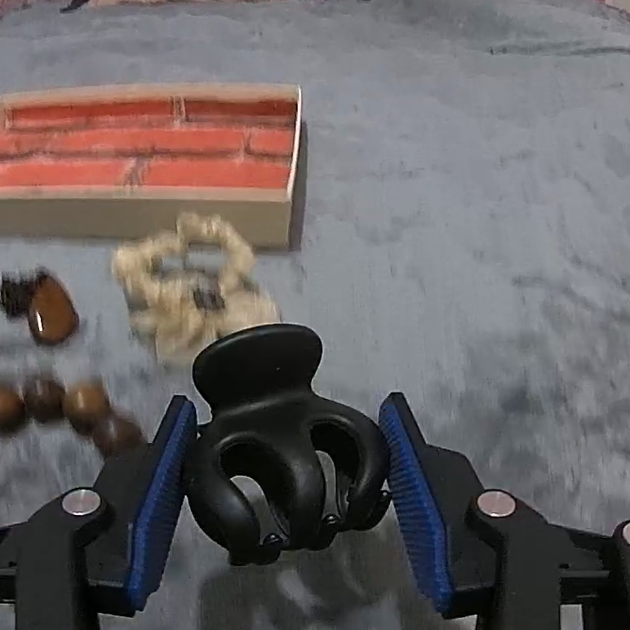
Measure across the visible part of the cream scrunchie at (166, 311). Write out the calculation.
Physical size ≈ 6.9 cm
Edges: (130, 313), (254, 256)
Apparent size = √((254 - 130)² + (313 - 256)²) = 136 px
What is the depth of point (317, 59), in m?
0.71
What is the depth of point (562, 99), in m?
0.52
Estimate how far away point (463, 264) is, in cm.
28.3
